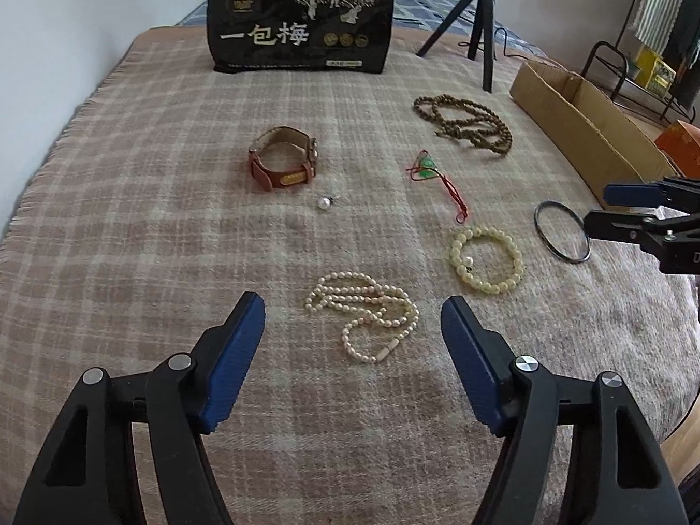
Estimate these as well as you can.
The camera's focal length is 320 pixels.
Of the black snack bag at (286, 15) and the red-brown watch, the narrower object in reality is the red-brown watch.
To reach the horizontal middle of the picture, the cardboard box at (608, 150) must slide left.
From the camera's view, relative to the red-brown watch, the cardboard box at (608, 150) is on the right.
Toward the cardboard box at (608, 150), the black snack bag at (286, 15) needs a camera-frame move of 14.3 inches to the right, 7.2 inches down and 3.2 inches back.
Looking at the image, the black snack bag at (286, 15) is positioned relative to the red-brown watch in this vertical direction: up.
